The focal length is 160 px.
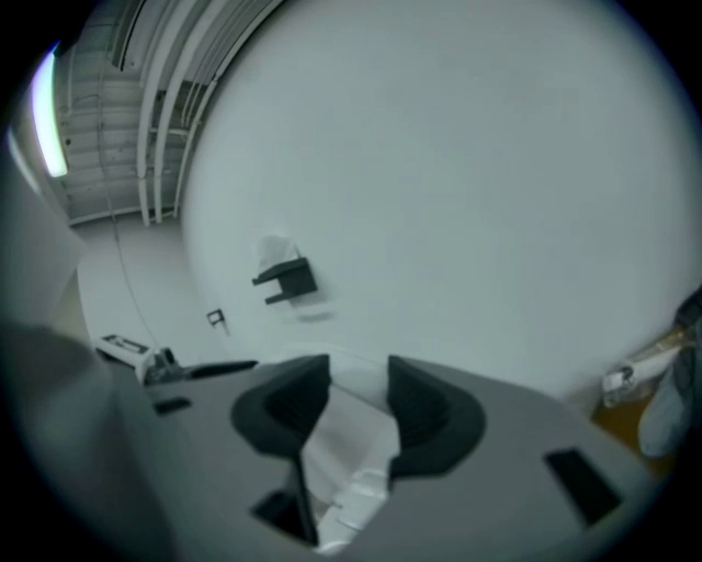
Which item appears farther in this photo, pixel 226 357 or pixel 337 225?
pixel 226 357

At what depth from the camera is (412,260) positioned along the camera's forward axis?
30.3 cm

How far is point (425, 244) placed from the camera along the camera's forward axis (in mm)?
284

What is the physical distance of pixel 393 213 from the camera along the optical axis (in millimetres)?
298

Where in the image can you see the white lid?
(357, 440)

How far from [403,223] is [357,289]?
0.179 metres

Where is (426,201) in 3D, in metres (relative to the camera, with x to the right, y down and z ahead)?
(0.126, -0.132, 0.263)

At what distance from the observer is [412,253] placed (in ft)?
0.981

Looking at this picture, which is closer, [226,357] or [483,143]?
[483,143]

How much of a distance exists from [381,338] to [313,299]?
0.726 ft

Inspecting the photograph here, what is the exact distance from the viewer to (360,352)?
0.431m

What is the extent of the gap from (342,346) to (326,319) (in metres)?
0.092

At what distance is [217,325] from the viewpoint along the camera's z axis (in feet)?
4.303

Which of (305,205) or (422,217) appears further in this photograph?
(305,205)

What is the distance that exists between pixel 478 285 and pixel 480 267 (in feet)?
0.111

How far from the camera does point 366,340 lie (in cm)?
40.8

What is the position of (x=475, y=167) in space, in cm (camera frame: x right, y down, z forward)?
(19.9, -18.0, 20.6)

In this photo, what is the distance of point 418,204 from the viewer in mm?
271
